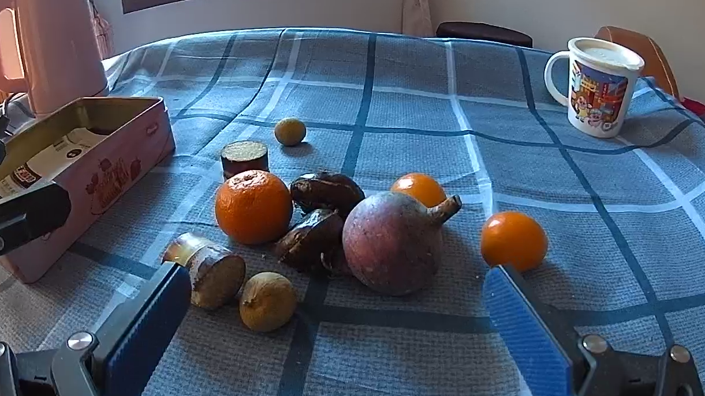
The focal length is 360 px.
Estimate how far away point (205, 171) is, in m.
0.273
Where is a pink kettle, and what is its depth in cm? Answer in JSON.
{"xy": [56, 37], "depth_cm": 36.6}
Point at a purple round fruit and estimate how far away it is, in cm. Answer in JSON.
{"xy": [393, 242], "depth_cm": 15.1}
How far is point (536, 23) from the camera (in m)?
1.996
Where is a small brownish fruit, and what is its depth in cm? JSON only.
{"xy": [268, 299], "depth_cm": 14.7}
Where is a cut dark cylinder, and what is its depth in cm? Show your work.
Location: (245, 159)
Edges: (222, 163), (267, 153)
Size in the image = sqrt((267 - 222)^2 + (163 - 153)^2) = 46 px
True size ≈ 3.3 cm
Distance from the camera = focal length * true size / size in the image = 360 * 3.3 / 46 = 25.8 cm
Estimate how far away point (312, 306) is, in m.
0.167
